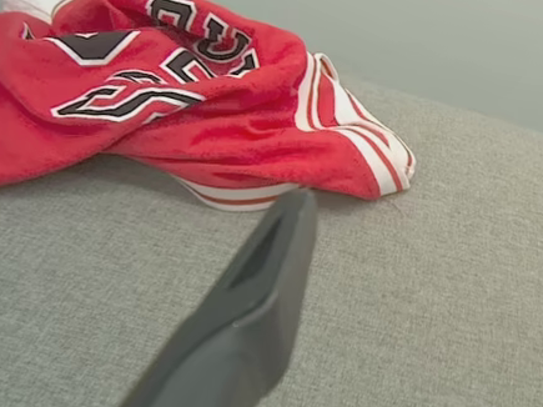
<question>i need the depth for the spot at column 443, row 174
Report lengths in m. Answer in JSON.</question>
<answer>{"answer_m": 0.344}</answer>
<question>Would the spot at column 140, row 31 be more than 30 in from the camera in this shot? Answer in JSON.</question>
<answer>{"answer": false}</answer>
